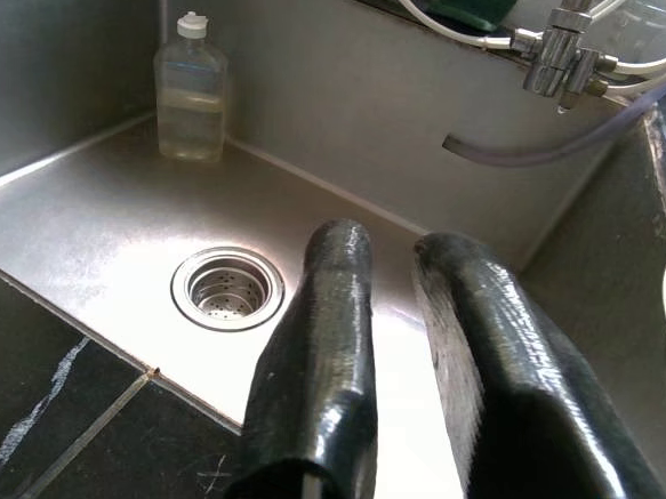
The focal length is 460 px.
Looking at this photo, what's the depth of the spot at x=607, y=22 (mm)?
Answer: 388 millimetres
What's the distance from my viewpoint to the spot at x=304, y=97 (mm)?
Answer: 523 millimetres
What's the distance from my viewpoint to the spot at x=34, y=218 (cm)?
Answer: 43.8 centimetres
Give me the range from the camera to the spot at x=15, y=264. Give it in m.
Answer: 0.400 metres
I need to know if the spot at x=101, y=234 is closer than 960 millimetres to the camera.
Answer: yes
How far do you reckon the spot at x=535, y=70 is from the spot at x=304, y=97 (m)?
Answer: 0.283 metres
